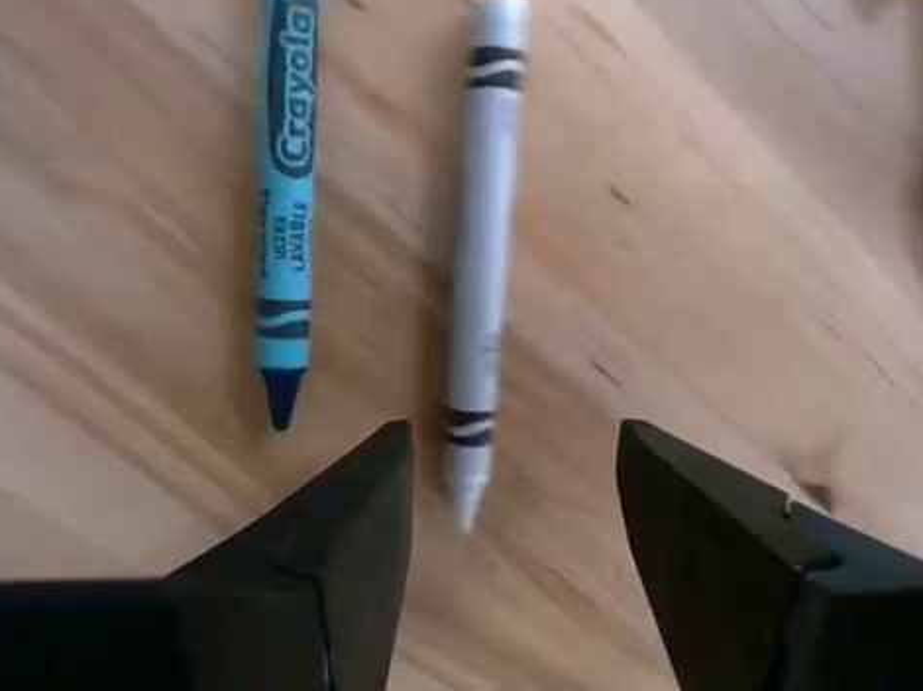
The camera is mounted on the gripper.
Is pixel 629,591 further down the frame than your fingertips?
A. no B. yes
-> B.
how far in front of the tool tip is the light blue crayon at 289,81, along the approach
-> 0.014 metres
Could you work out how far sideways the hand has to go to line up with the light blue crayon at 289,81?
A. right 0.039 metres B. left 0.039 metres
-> B.
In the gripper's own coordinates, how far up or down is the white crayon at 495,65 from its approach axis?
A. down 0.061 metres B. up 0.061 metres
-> B.
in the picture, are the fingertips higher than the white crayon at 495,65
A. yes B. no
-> B.
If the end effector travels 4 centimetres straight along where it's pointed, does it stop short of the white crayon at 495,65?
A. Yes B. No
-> B.
